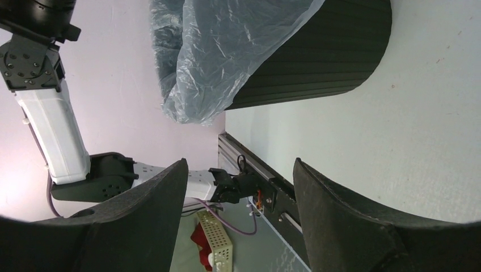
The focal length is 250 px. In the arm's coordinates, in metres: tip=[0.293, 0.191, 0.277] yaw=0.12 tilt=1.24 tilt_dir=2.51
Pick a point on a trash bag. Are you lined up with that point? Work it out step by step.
Trash bag: pixel (218, 36)
Spot straight below the gripper: (463, 132)
Gap right in the image ≈ -0.067 m
Gap up in the image ≈ 0.088 m
Image right, in the arm's axes = (cos(yaw), sin(yaw)) = (cos(0.12), sin(0.12)) = (0.993, 0.120)
Image up, in the arm's axes = (-sin(yaw), cos(yaw)) = (-0.120, 0.993)
Move = gap right × image right + gap up × image up = -0.067 × (0.993, 0.120) + 0.088 × (-0.120, 0.993) = (-0.077, 0.079) m
Goal = tip + move = (0.293, 0.191) + (-0.077, 0.079) = (0.216, 0.270) m
Length of the move = √((-0.077)² + 0.079²) = 0.110 m
Lined up (within 0.02 m)? 0.110 ≥ 0.02, so no
